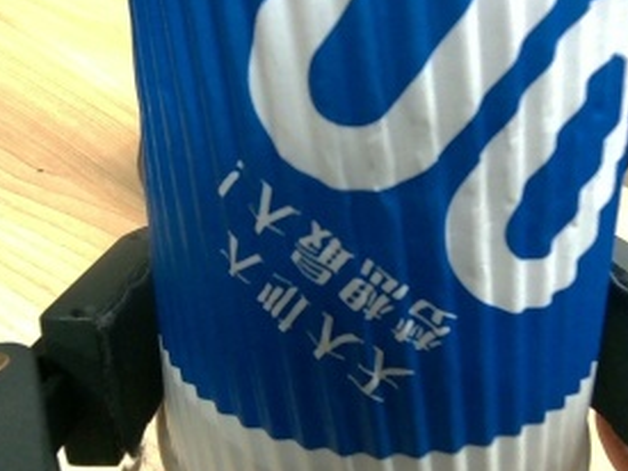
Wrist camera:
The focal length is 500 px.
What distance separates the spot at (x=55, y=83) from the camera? 27.3 centimetres
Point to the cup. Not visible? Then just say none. (x=377, y=213)
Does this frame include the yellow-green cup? no
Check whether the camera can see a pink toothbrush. no
